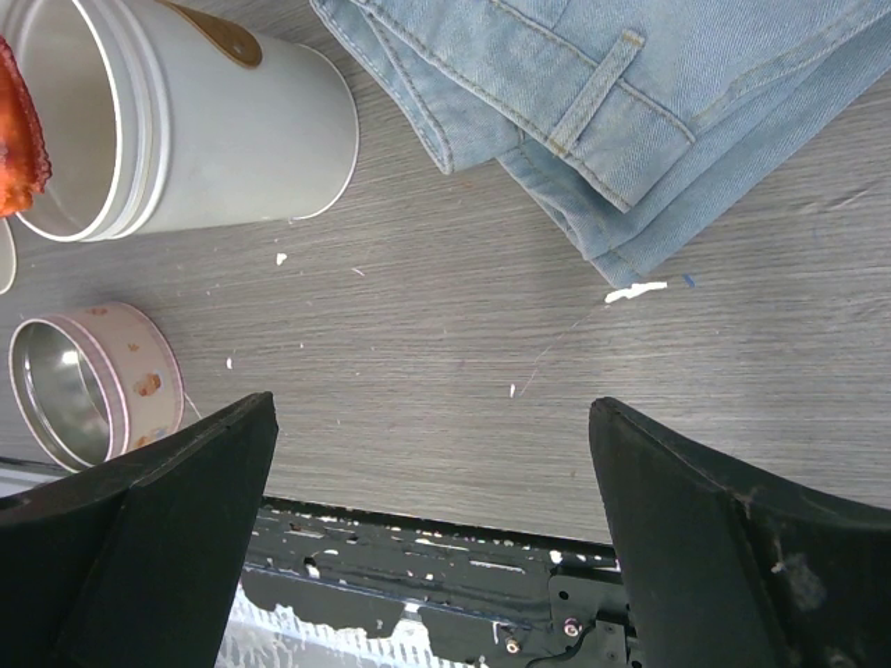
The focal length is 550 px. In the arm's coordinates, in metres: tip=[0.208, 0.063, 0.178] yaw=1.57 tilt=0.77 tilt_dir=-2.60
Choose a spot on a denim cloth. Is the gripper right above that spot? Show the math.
Denim cloth: at (635, 114)
Going straight down, the gripper lands at: (574, 307)
Offset right in the image ≈ 0.030 m
Offset up in the image ≈ 0.091 m
Image right, in the arm's axes = (cos(yaw), sin(yaw)) = (cos(1.57), sin(1.57)) = (0.001, 1.000)
Image up, in the arm's axes = (-sin(yaw), cos(yaw)) = (-1.000, 0.001)
Move = offset right * image right + offset up * image up = 0.030 * (0.001, 1.000) + 0.091 * (-1.000, 0.001) = (-0.091, 0.030) m
Goal = tip + move = (0.208, 0.063) + (-0.091, 0.030) = (0.117, 0.093) m
Length of the move = sqrt((-0.091)^2 + 0.030^2) = 0.096 m
Lined up (within 0.02 m)? 0.096 >= 0.02, so no
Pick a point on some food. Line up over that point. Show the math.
Food: at (25, 170)
Going straight down, the gripper lands at: (574, 307)
Offset right in the image ≈ -0.178 m
Offset up in the image ≈ 0.069 m
Image right, in the arm's axes = (cos(yaw), sin(yaw)) = (cos(1.57), sin(1.57)) = (0.001, 1.000)
Image up, in the arm's axes = (-sin(yaw), cos(yaw)) = (-1.000, 0.001)
Move = offset right * image right + offset up * image up = -0.178 * (0.001, 1.000) + 0.069 * (-1.000, 0.001) = (-0.069, -0.178) m
Goal = tip + move = (0.208, 0.063) + (-0.069, -0.178) = (0.139, -0.115) m
Length of the move = sqrt((-0.069)^2 + (-0.178)^2) = 0.191 m
Lined up before moving (within 0.02 m)? 0.191 >= 0.02, so no
